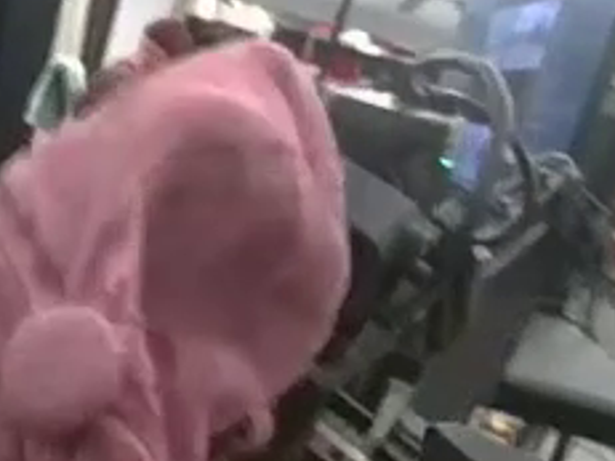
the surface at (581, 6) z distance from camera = 100.7 centimeters
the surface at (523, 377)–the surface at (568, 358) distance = 18.3 centimeters
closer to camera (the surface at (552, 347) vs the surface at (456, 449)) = The surface at (456, 449)
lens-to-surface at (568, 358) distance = 128.9 centimeters
